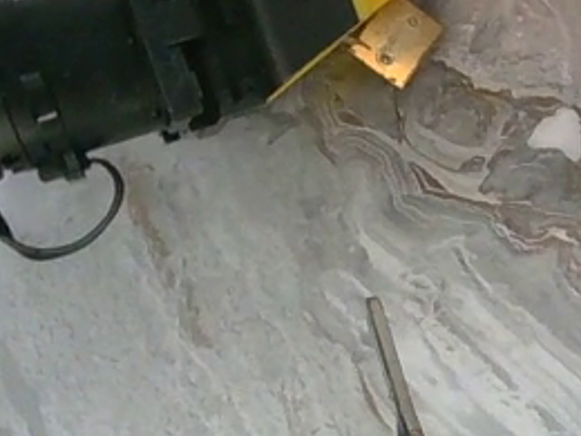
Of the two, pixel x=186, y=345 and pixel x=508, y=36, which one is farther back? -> pixel x=186, y=345
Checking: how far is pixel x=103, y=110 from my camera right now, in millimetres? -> 285
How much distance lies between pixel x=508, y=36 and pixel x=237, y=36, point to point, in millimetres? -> 104
